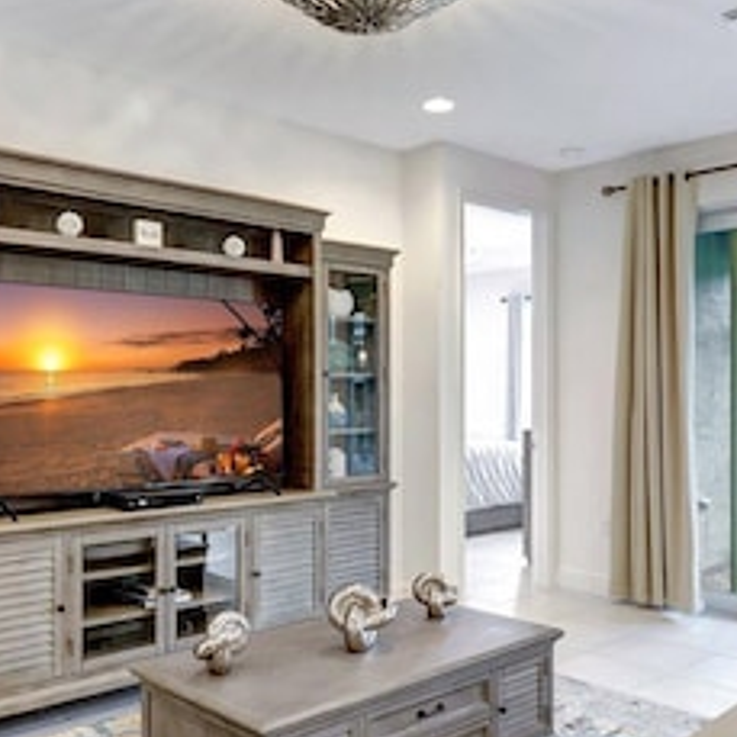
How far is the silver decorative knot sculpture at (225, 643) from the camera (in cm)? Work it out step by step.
Edges: (242, 613), (206, 671)
True span ≈ 19.7 cm
Apparent span = √((242 - 206)² + (671 - 613)²) = 68 px
Focal length ≈ 850 px
Distance from the camera = focal length × true span / apparent span = 850 × 19.7 / 68 = 246.2 cm
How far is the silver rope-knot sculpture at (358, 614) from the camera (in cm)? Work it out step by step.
Edges: (386, 597), (346, 651)
True span ≈ 20.9 cm
Apparent span = √((386 - 346)² + (651 - 597)²) = 67 px
Distance from the camera = focal length × true span / apparent span = 850 × 20.9 / 67 = 265.1 cm
